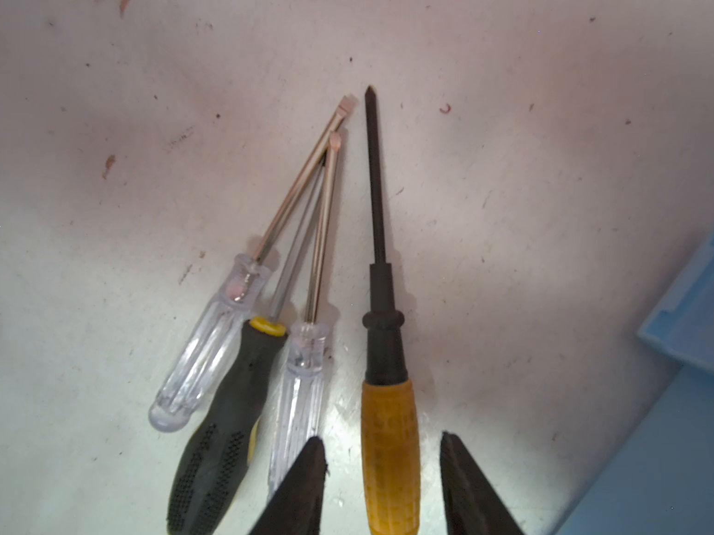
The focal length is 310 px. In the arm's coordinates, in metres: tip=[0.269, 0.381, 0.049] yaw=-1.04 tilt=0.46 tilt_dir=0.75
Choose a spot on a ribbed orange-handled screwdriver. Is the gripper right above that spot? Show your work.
Ribbed orange-handled screwdriver: pixel (390, 437)
Going straight down, the gripper lands at: (378, 427)
Error right in the picture ≈ 0.004 m
Error up in the picture ≈ -0.003 m
Picture right, in the arm's axes = (cos(yaw), sin(yaw)) = (cos(-1.04), sin(-1.04)) = (0.506, -0.862)
Picture up, in the arm's axes = (-sin(yaw), cos(yaw)) = (0.862, 0.506)
Move = error right · picture right + error up · picture up = 0.004 · (0.506, -0.862) + (-0.003) · (0.862, 0.506) = (-0.001, -0.005) m
Goal = tip + move = (0.269, 0.381) + (-0.001, -0.005) = (0.268, 0.376) m
Length of the move = √((-0.001)² + (-0.005)²) = 0.005 m
Lined up (within 0.02 m)? 0.005 < 0.02, so yes
